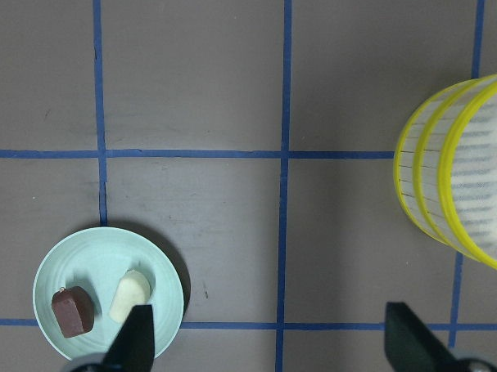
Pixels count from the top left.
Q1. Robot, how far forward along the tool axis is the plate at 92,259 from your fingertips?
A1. About 34.4 cm.

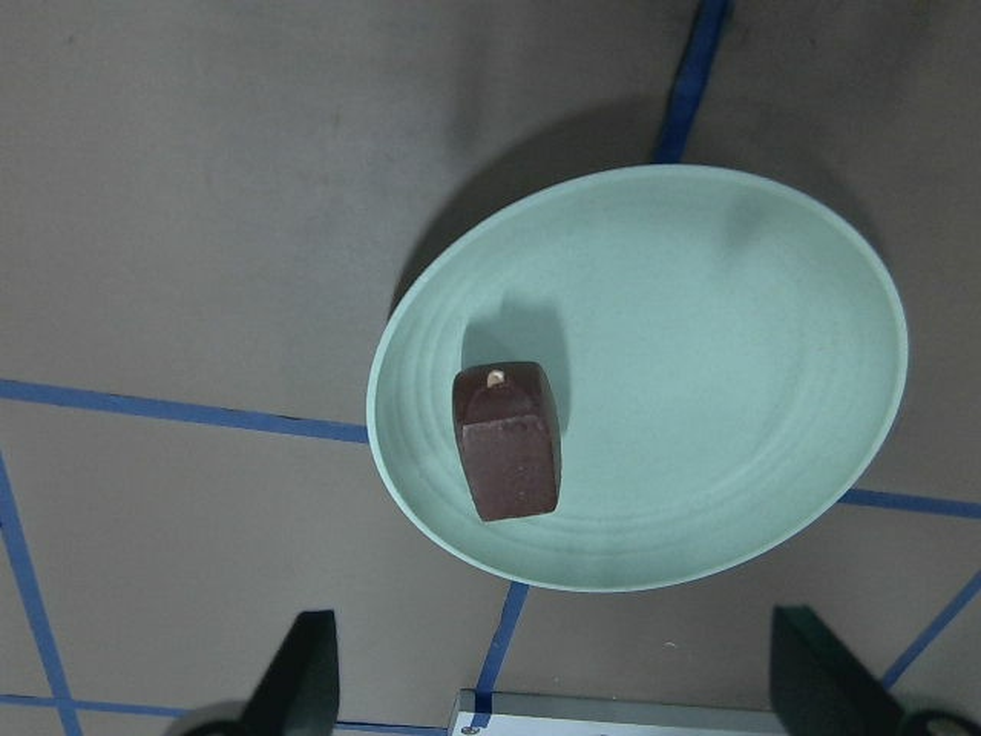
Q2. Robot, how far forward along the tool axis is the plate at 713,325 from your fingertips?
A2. About 11.3 cm.

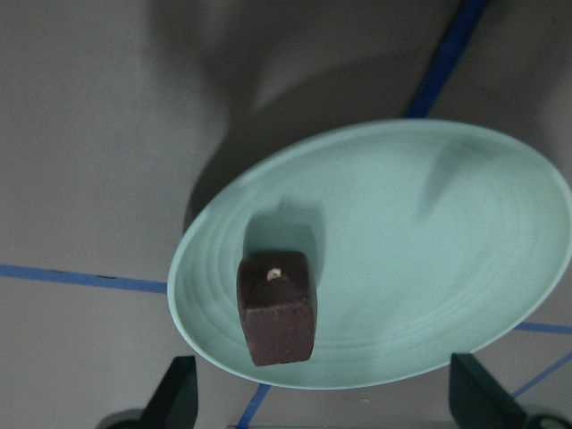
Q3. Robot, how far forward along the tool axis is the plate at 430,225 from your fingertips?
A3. About 5.3 cm.

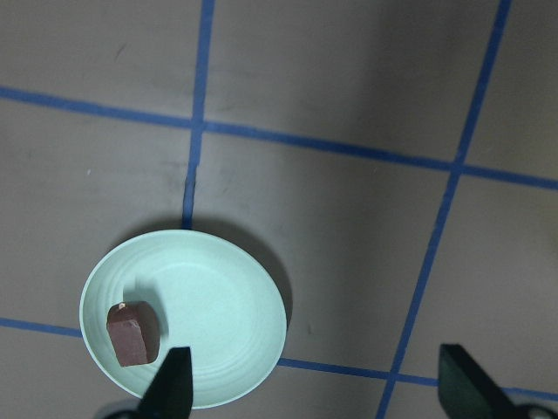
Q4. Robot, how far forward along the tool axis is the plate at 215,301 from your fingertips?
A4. About 24.1 cm.

